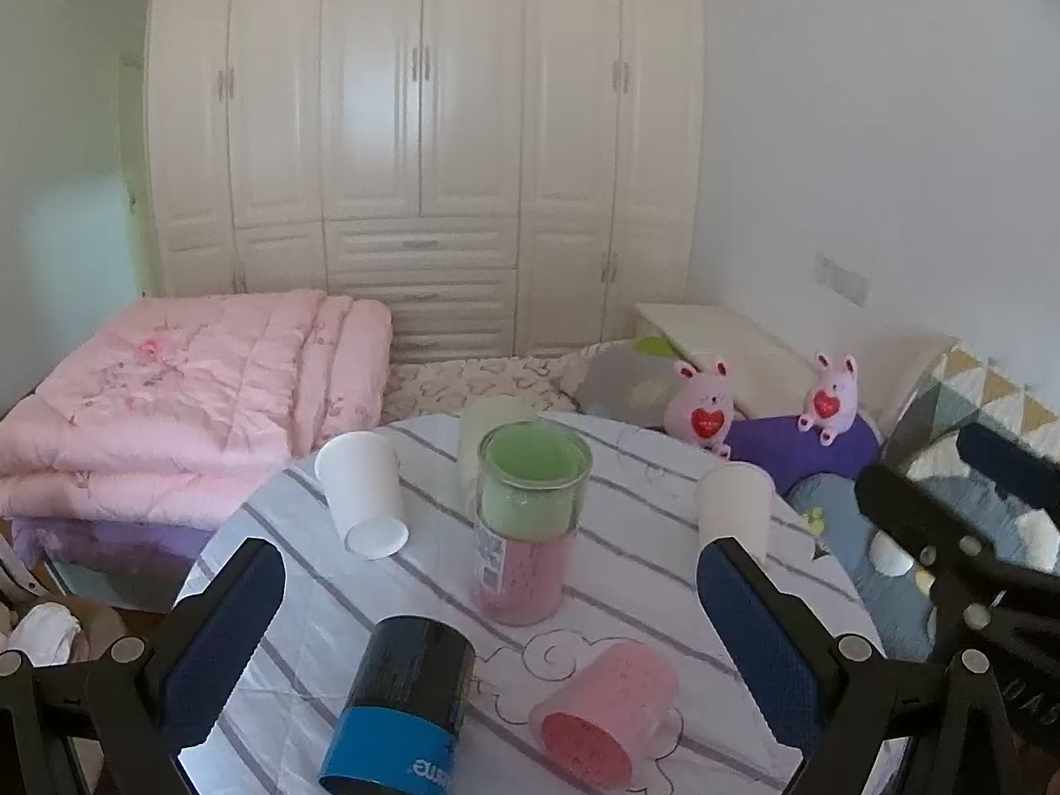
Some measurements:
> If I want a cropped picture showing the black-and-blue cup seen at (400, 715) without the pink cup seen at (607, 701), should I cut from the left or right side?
Right.
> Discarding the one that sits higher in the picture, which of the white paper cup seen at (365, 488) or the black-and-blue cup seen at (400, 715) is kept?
The black-and-blue cup.
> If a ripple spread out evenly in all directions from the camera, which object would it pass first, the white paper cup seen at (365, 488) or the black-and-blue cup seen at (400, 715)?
The black-and-blue cup.
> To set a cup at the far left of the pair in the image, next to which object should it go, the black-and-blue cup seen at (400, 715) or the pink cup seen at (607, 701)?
The black-and-blue cup.
